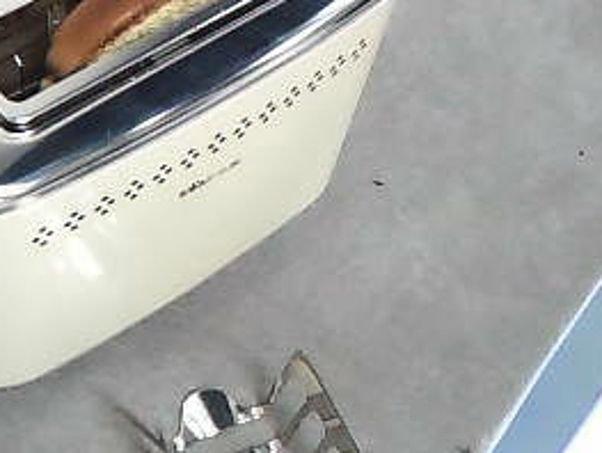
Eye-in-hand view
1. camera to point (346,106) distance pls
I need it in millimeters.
about 492 millimeters
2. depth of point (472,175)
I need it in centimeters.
about 61.1 centimeters
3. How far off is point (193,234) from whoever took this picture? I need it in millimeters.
about 464 millimeters
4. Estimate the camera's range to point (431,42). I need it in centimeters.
about 65.9 centimeters
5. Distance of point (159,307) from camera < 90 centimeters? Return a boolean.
true
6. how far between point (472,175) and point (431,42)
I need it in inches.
about 3.8 inches
